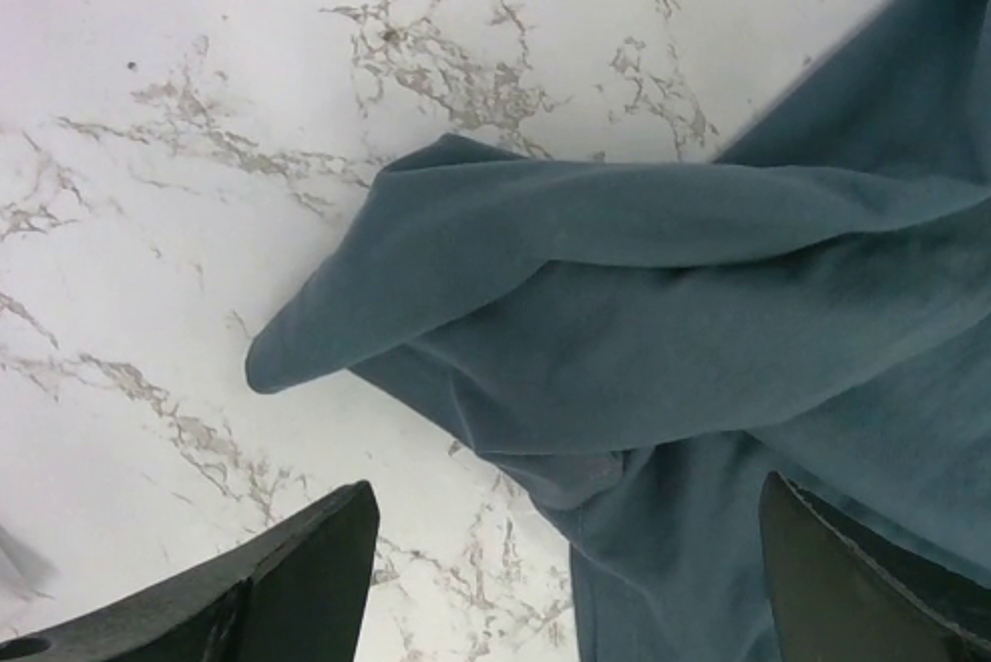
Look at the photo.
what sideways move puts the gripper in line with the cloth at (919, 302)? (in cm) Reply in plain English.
Relative to the jaws, the side-to-side position of the cloth at (919, 302) is 10.7 centimeters right.

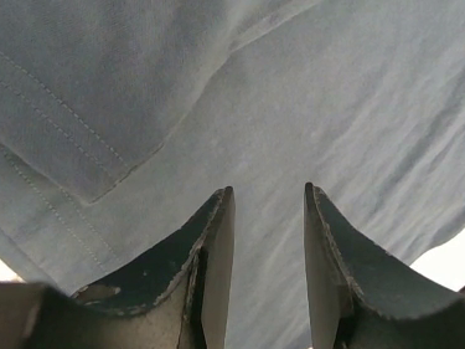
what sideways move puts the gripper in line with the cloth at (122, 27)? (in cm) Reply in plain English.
Relative to the jaws, the side-to-side position of the cloth at (122, 27) is 4.4 centimeters left.

